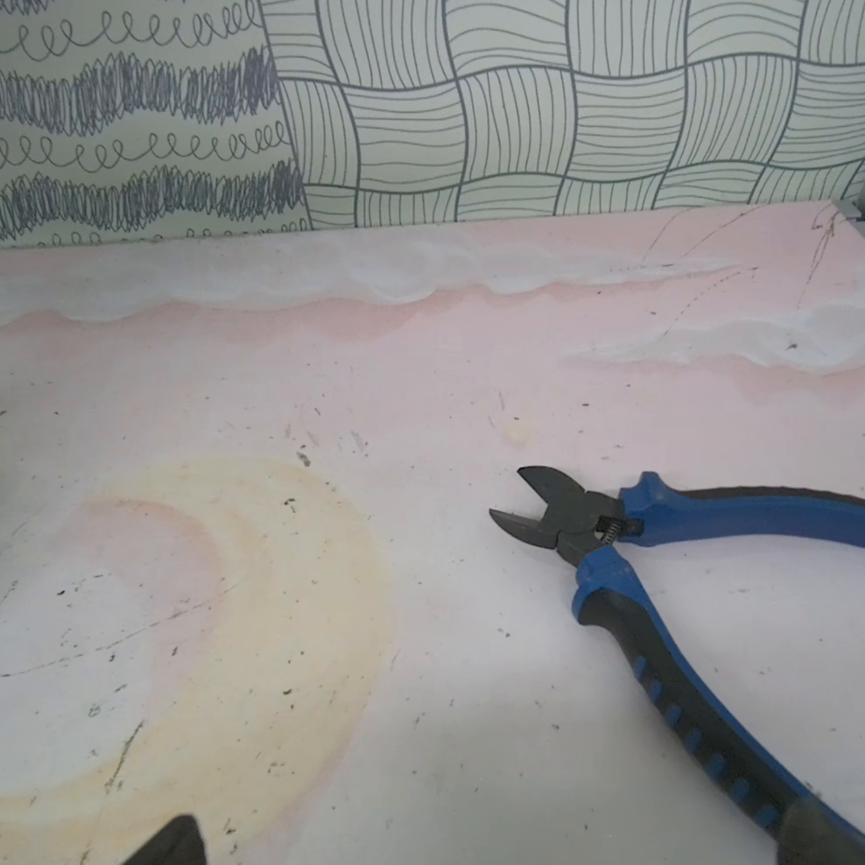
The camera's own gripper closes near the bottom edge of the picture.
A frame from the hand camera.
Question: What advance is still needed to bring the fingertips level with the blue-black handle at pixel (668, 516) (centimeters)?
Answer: 11.7

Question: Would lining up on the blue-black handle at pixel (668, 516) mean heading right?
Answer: Yes.

